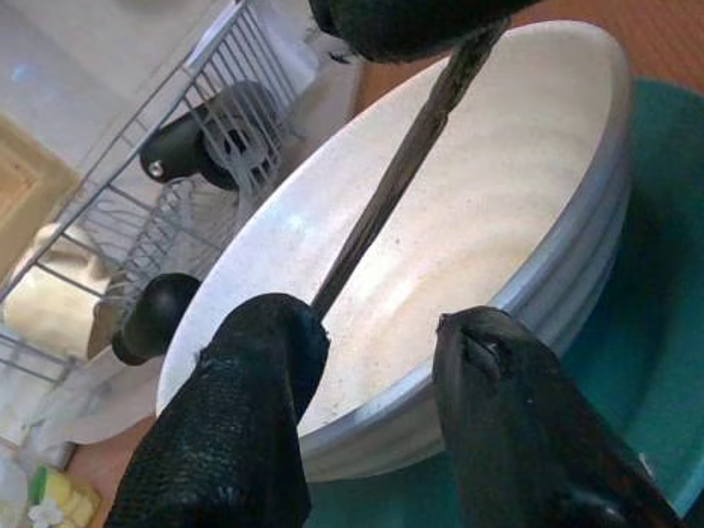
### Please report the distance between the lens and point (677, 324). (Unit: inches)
5.3

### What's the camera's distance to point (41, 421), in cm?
47.9

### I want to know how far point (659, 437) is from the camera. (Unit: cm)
11.7

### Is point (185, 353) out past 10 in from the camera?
no

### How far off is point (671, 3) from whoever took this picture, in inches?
10.9

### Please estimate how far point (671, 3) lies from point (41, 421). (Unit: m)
0.504

